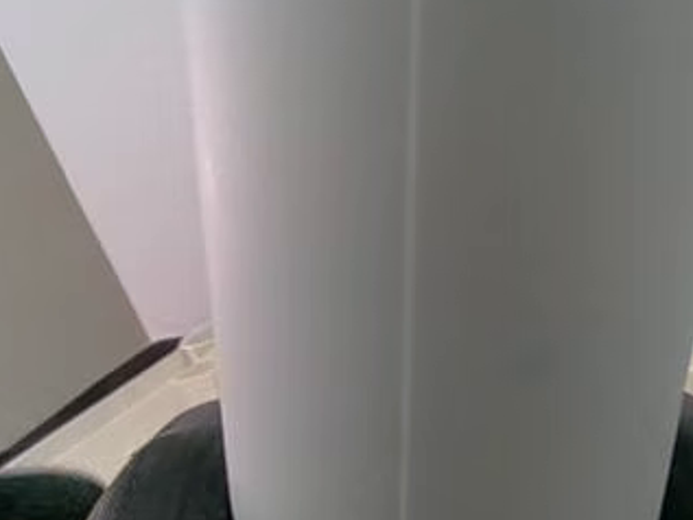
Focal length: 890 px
Give the depth of the spot at (x=436, y=97) relative to the camera. I need it in cm. Just the number.
5.3
What's the distance between the spot at (x=302, y=499) and the spot at (x=543, y=73)? I need it in cm. Just the number.
3.1
how far away is the spot at (x=418, y=156) from the camera in this shot
I need it in cm. Just the number.
5.3
Camera distance of the spot at (x=543, y=73)? I need it in cm. Just the number.
5.2
Calculate the distance from the spot at (x=418, y=156) to the spot at (x=685, y=499). I need it in cm. Just the number.
3.5
